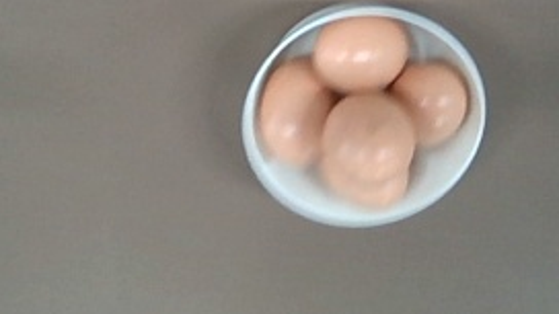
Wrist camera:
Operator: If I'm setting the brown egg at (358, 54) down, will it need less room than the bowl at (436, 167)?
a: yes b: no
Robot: a
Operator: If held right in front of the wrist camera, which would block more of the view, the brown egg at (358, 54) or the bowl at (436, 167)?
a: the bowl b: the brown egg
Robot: a
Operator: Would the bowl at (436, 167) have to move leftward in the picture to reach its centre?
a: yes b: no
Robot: a
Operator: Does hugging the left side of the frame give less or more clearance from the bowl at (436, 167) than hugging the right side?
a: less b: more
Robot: b
